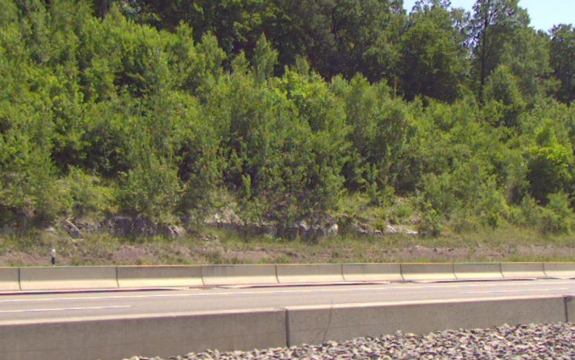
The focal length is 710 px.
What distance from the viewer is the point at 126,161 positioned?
117ft

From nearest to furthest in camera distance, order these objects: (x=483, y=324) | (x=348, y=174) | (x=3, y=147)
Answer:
(x=483, y=324) < (x=3, y=147) < (x=348, y=174)

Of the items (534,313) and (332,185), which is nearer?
(534,313)

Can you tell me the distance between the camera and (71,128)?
116 ft

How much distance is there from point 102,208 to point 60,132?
5035 mm

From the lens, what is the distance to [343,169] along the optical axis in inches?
1773

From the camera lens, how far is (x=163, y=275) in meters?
26.0

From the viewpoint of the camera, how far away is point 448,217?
45738 millimetres

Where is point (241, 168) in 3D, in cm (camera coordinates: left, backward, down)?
(273, -4099, -61)

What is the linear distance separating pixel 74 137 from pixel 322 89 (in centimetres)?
1638

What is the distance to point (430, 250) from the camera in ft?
134

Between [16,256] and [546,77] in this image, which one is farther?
[546,77]

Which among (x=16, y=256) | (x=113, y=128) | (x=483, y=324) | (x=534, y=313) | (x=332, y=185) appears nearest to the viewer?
(x=483, y=324)

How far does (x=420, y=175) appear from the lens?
157ft

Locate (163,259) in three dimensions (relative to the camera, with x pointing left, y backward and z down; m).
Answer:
(5.36, -30.21, 3.31)

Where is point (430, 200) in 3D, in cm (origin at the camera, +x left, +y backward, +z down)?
(-920, -4773, 131)

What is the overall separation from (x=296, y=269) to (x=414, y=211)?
17.5m

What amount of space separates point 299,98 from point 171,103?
30.4ft

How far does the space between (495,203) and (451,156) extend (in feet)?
14.2

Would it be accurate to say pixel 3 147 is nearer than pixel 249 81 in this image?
Yes

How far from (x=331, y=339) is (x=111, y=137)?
31111 mm

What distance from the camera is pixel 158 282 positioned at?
82.9 ft

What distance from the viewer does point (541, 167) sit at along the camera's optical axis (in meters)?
56.6
